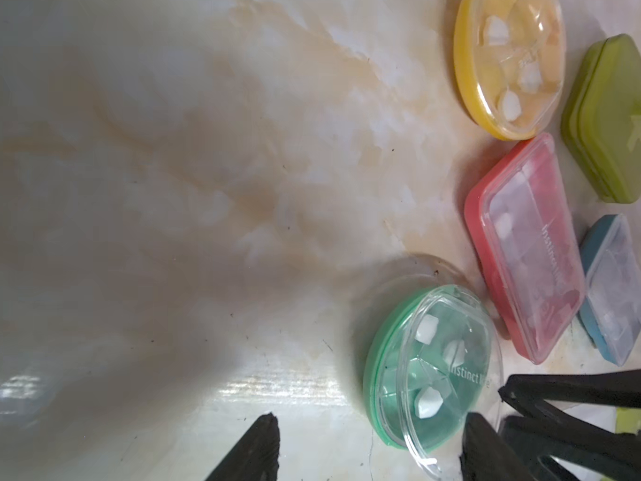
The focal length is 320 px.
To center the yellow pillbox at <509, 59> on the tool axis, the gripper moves 7.0 cm to the right and 10.0 cm up.
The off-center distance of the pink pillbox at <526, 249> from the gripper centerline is 8.3 cm to the right.
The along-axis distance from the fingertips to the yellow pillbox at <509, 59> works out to 11.3 cm.
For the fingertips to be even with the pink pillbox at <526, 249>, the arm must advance 8.4 cm.
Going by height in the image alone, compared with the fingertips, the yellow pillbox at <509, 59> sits higher.
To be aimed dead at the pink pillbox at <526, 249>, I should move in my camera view up.
